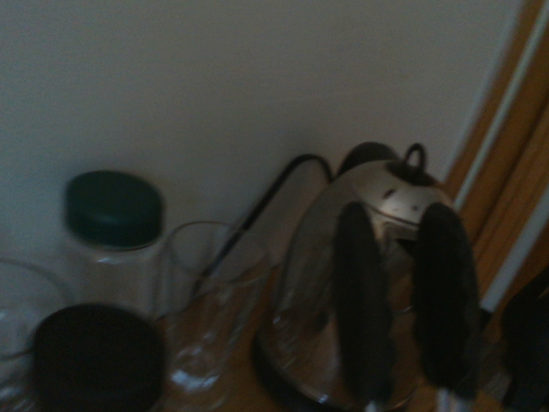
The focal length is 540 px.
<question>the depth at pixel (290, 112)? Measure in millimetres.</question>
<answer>486 millimetres.</answer>
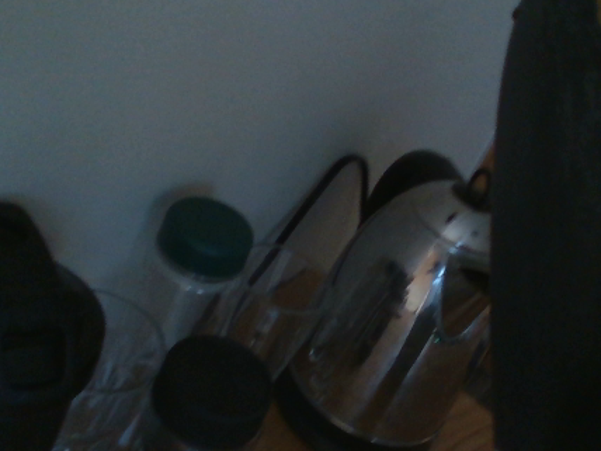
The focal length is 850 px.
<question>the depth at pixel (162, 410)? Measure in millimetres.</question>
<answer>454 millimetres.</answer>
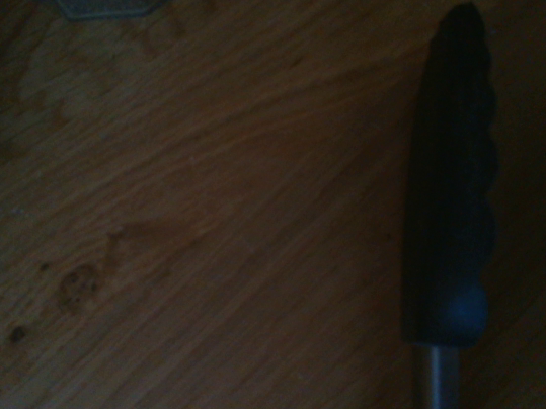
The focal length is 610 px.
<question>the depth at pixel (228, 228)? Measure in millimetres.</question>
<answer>151 millimetres.</answer>
